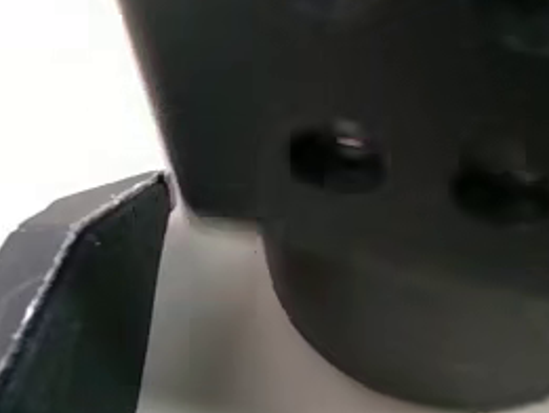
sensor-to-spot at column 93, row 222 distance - 8 centimeters
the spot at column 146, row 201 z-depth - 9 centimeters
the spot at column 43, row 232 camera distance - 8 centimeters
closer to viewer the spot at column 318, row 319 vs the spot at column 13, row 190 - the spot at column 318, row 319
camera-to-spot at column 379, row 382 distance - 9 centimeters
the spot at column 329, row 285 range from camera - 8 centimeters
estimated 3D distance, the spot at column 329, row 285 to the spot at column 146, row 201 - 2 centimeters
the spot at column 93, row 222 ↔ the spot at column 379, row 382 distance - 4 centimeters
